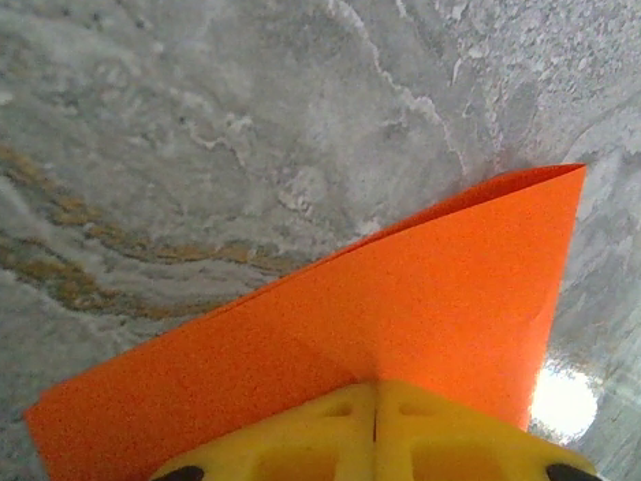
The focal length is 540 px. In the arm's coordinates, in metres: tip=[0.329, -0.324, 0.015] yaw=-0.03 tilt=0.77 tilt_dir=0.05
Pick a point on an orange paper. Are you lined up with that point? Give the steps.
Orange paper: pixel (436, 304)
Where the gripper would land if lowered straight down: (367, 409)
Gap right in the picture ~ 0.016 m
Gap up in the picture ~ 0.015 m
Picture right, in the arm's axes = (cos(yaw), sin(yaw)) = (cos(-0.03), sin(-0.03)) = (1.000, -0.030)
Picture up, in the arm's axes = (-sin(yaw), cos(yaw)) = (0.030, 1.000)
Move = gap right * picture right + gap up * picture up = 0.016 * (1.000, -0.030) + 0.015 * (0.030, 1.000) = (0.016, 0.015) m
New position = tip + move = (0.329, -0.324) + (0.016, 0.015) = (0.345, -0.309) m
Distance to move = sqrt(0.016**2 + 0.015**2) = 0.022 m
Lined up (within 0.02 m)? 0.022 >= 0.02, so no
